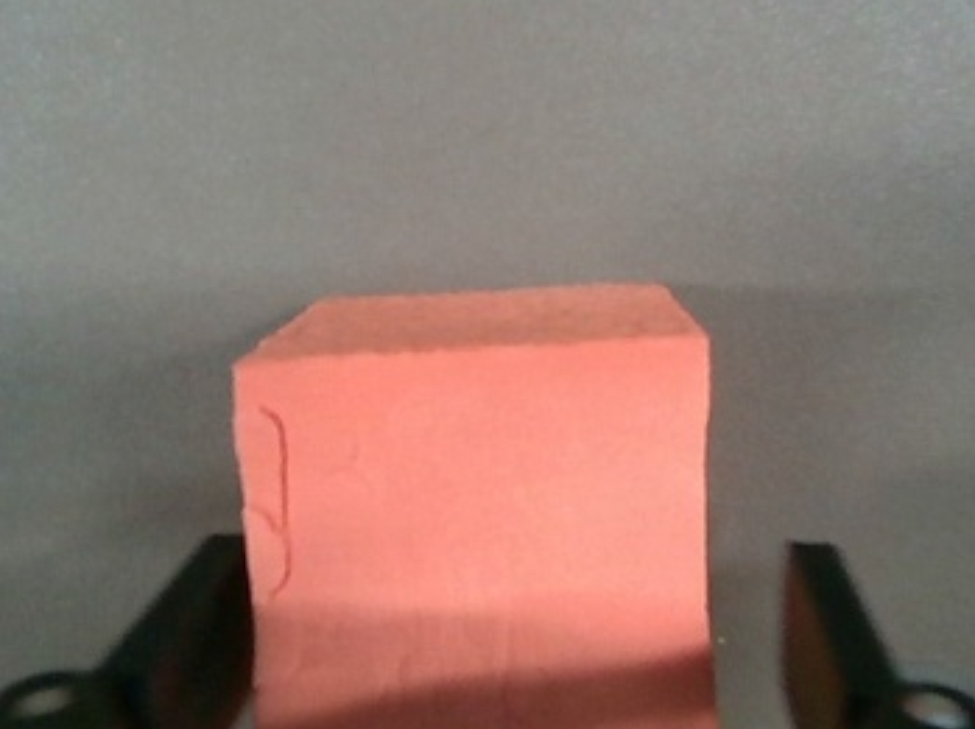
lateral gap from the gripper to the orange block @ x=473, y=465 - 0.3cm left
Fingers up or down in cam image for the orange block - up
distance from camera to the orange block - 12.7cm
